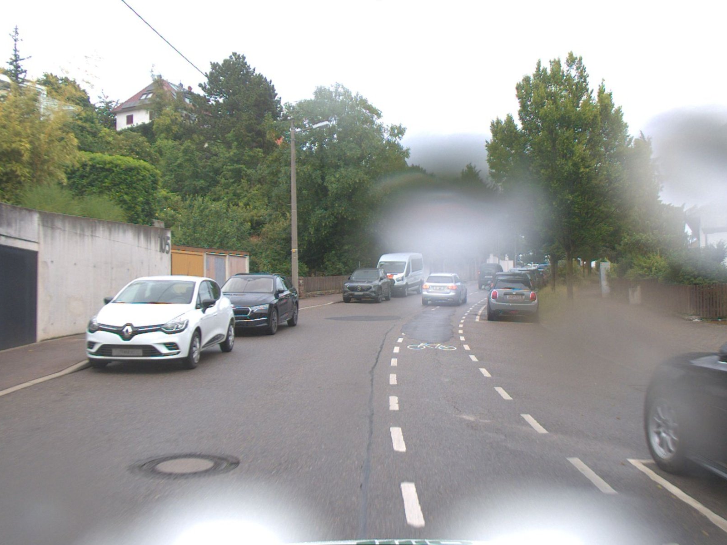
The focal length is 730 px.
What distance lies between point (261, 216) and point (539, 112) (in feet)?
115

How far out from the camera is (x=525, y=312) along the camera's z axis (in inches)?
951

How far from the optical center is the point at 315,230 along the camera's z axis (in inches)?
1834

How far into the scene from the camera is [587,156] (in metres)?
23.8

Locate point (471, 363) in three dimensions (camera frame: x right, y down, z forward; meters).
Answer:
(2.00, 1.60, 13.48)

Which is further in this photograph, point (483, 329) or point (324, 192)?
point (324, 192)

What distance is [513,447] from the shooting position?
6.92m

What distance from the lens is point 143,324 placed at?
11500 millimetres

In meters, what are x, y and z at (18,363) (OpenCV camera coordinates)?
(-5.97, 1.50, 12.82)

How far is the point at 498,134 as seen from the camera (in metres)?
26.1

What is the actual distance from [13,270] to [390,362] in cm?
774

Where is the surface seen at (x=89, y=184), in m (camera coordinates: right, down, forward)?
(-8.57, -2.63, 23.10)

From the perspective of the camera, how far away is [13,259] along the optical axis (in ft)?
47.4

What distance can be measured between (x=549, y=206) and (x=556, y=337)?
689cm

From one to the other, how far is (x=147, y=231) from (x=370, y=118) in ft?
93.6

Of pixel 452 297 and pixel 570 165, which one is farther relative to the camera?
pixel 452 297

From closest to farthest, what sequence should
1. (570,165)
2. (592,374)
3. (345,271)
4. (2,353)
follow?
(592,374) → (2,353) → (570,165) → (345,271)

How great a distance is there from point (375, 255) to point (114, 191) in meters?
29.1

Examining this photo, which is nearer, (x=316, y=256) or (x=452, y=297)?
(x=452, y=297)

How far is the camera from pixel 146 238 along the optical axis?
70.3ft

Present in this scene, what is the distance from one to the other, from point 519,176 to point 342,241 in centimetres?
2741

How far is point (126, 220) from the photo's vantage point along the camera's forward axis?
22470 mm

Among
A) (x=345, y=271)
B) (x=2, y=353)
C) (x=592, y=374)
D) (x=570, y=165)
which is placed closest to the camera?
(x=592, y=374)
